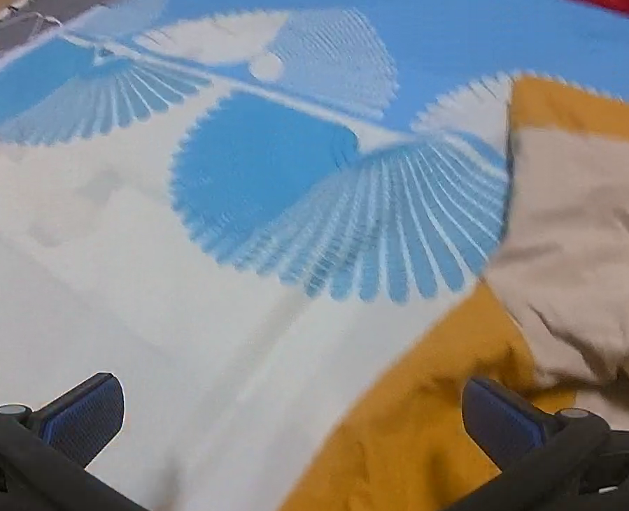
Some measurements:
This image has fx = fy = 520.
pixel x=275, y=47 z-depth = 46.1 cm
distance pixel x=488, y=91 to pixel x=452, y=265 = 19.1 cm
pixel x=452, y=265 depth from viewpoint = 28.8 cm
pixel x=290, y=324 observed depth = 26.8 cm
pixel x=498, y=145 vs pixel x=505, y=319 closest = Pixel x=505, y=319
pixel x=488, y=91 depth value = 40.0 cm
